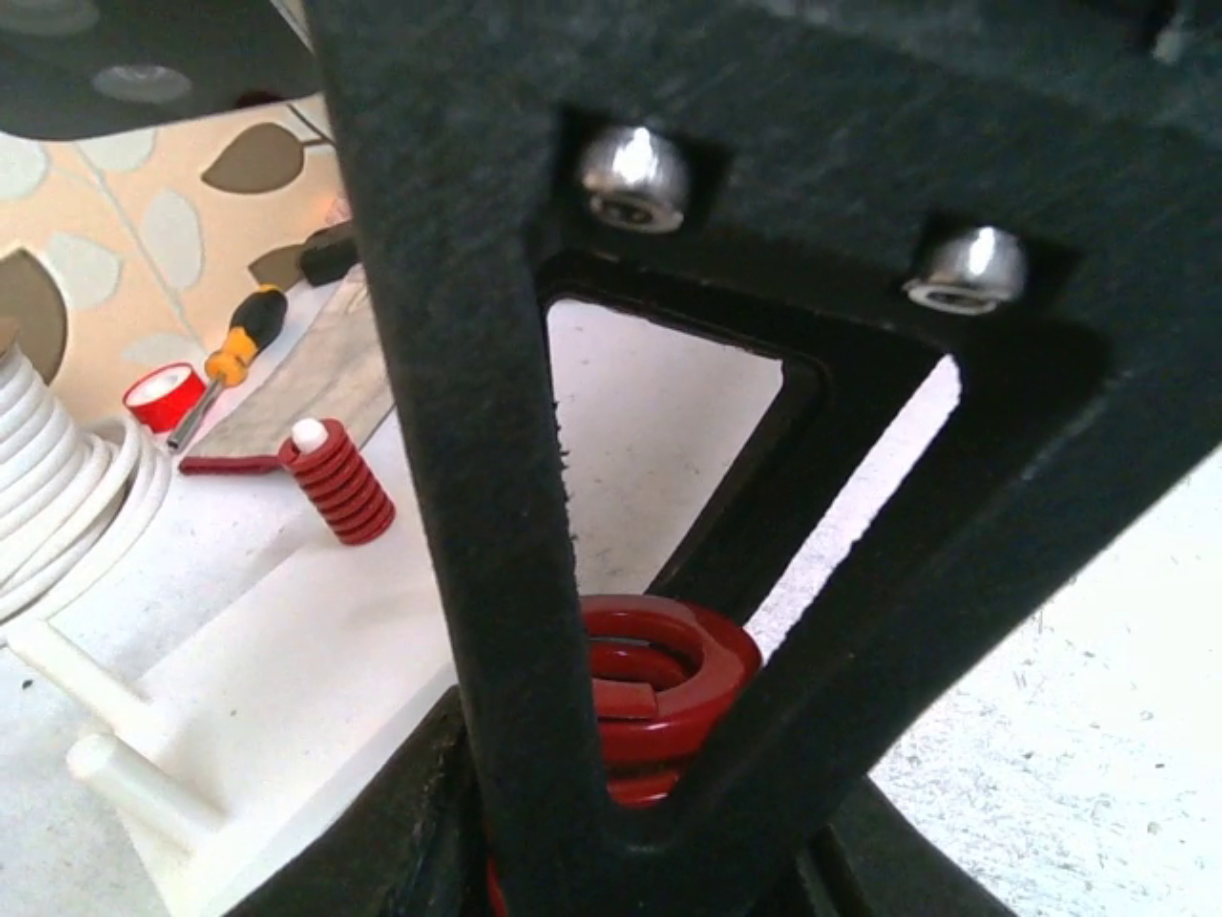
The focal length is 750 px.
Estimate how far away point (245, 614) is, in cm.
33.0
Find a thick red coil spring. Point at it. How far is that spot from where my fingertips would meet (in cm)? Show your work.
Where the fingertips would meet: at (628, 729), depth ≈ 9.5 cm
Thick red coil spring: at (333, 472), depth ≈ 31.6 cm
Forward = object depth − fingertip depth = 31.6 − 9.5 = 22.1 cm
Right of the fingertips ≈ -12.4 cm
Down from the fingertips ≈ -3.1 cm
Distance = √(forward² + right² + down²) = √(22.1² + (-12.4)² + (-3.1)²) = 25.5 cm
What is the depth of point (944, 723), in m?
0.223
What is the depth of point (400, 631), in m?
0.308
